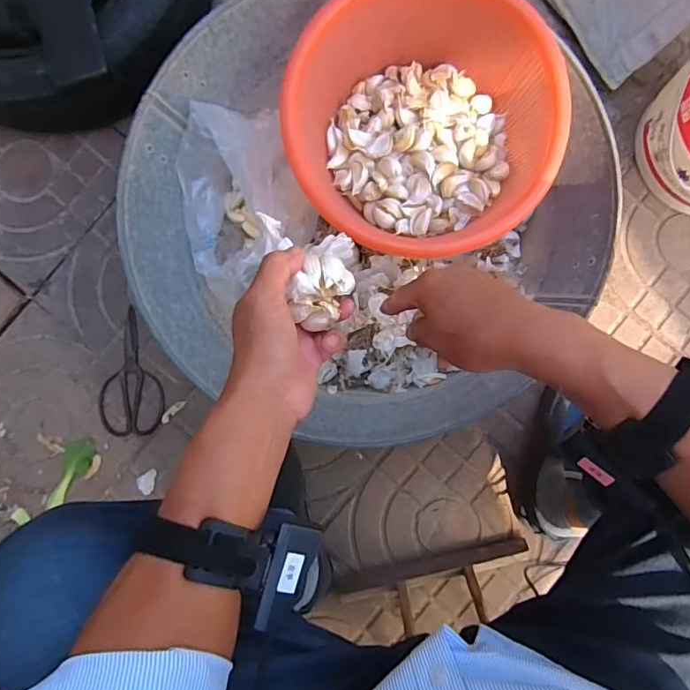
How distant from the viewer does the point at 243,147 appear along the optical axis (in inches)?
24.98

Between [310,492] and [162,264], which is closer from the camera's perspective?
[162,264]

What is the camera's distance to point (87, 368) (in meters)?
0.83

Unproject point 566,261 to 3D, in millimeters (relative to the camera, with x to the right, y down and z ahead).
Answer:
(299, -111, 646)

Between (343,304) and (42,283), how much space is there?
651mm

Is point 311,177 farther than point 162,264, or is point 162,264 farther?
point 162,264

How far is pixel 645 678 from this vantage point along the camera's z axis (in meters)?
0.35

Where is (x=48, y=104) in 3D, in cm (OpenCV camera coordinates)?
(-41.3, -33.9, 73.2)

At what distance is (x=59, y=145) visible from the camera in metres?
0.84

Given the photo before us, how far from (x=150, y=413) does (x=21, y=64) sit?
1.727 feet

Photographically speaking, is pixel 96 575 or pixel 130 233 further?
pixel 130 233

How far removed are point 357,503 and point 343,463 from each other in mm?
65

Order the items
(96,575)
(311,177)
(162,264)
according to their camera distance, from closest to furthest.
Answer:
(96,575), (311,177), (162,264)

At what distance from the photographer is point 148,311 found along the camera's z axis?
2.043 ft

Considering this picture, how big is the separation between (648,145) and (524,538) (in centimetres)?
63.0

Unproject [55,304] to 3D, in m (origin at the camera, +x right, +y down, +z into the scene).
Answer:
(-0.460, -0.064, 0.835)

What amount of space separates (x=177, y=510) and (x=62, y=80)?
0.67 m

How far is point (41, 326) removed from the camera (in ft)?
2.74

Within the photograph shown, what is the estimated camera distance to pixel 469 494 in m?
0.77

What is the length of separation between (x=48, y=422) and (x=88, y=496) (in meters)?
0.14

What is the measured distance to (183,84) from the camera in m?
0.65

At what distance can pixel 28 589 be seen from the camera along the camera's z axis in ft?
1.03

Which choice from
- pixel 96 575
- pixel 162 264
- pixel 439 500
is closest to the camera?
pixel 96 575
